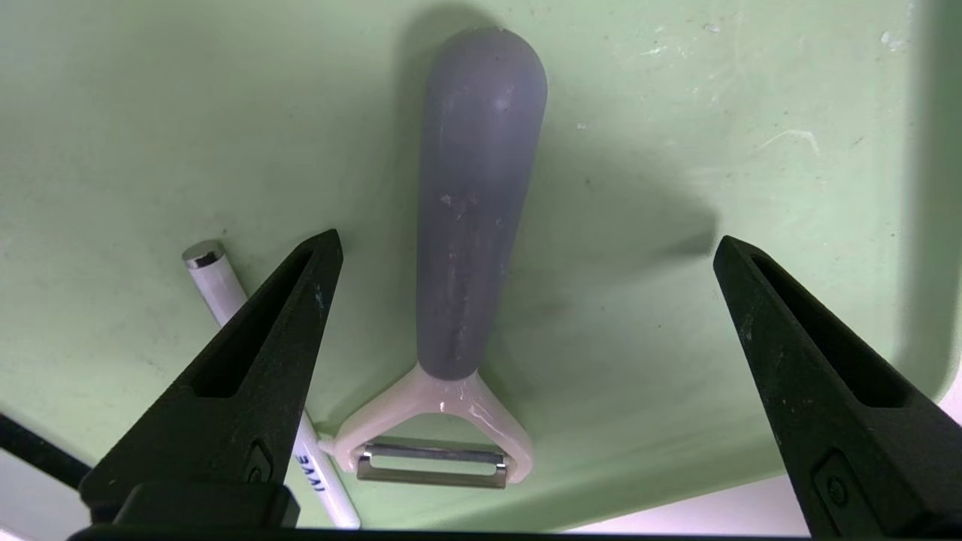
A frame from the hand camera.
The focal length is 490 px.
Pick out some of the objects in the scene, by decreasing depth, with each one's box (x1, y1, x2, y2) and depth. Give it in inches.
white pen: [183, 240, 360, 529]; 4.8 in
green tray: [0, 0, 962, 530]; 4.3 in

